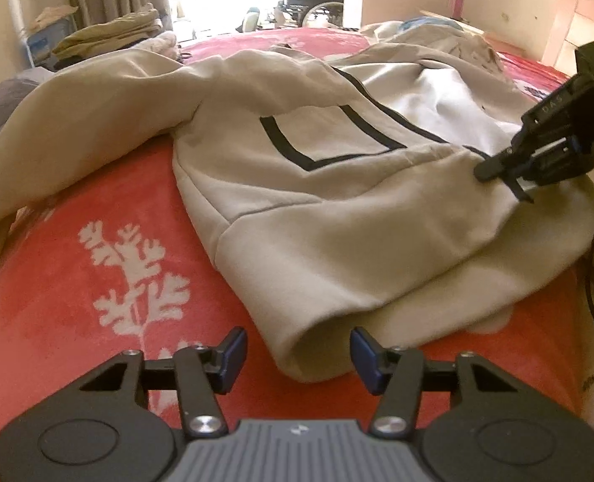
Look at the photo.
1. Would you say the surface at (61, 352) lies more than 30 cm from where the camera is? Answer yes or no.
No.
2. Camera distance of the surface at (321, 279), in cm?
Approximately 16.6 cm.
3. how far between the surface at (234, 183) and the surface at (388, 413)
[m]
Estimated: 0.220 m.
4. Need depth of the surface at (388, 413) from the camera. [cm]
That's 6.2 cm.
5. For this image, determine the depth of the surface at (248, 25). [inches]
Somewhere near 82.9 in.
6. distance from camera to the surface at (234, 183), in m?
Roughly 0.251 m.
